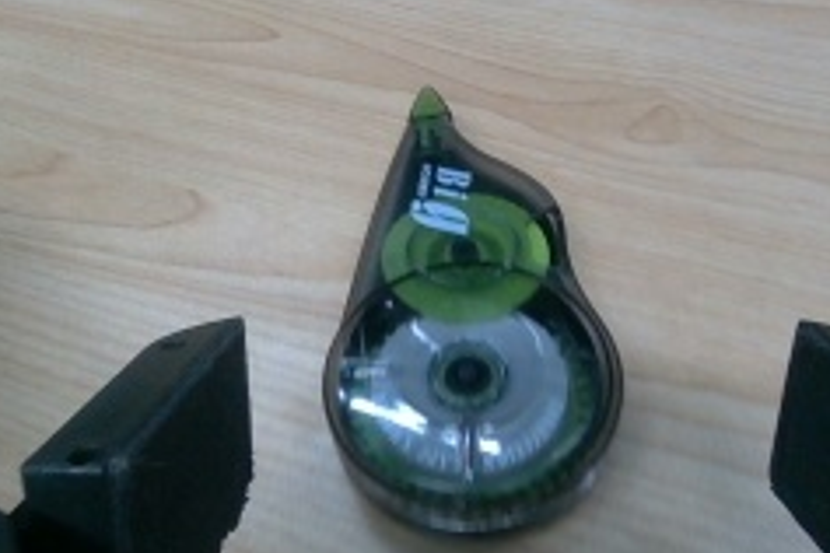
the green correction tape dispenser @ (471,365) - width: 5.0cm
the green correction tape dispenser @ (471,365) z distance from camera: 12.6cm
